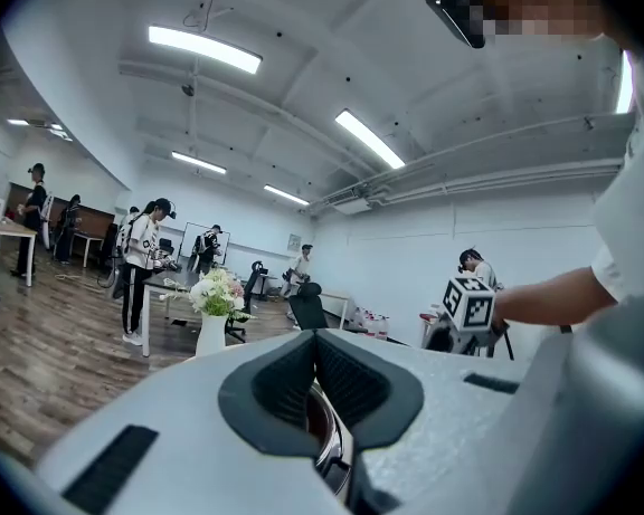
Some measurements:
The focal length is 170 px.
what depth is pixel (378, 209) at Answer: 4.1 m.
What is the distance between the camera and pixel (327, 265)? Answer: 5.3 m.
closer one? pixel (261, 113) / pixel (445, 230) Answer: Pixel (261, 113).
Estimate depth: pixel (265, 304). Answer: 4.5 m.
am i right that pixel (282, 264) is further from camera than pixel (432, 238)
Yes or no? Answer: Yes.
